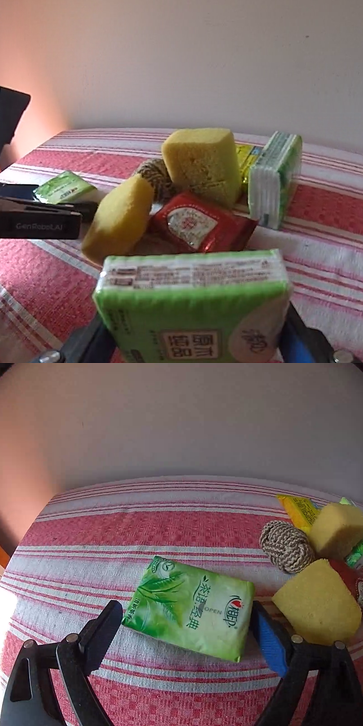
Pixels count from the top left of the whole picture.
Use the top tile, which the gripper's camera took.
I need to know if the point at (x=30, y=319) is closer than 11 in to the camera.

Yes.

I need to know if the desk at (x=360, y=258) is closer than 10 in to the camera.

Yes.

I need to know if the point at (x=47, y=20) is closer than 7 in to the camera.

No.

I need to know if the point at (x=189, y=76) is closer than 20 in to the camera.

Yes.

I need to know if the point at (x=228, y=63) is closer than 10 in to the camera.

No.

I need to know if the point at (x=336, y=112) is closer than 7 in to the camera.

No.

